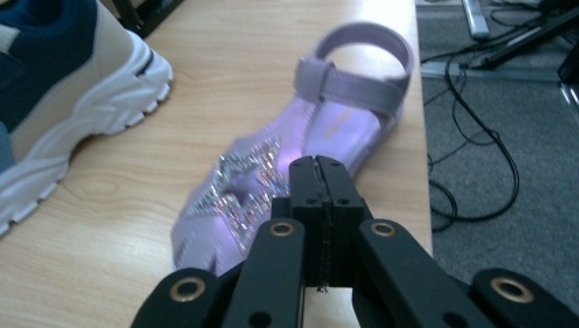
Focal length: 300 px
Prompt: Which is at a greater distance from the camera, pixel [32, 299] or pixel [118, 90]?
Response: pixel [118, 90]

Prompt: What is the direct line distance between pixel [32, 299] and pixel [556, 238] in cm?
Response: 101.5

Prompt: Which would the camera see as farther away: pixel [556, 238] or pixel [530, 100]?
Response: pixel [530, 100]

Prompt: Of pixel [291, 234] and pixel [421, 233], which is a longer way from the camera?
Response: pixel [421, 233]

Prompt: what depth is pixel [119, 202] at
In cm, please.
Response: 18.5

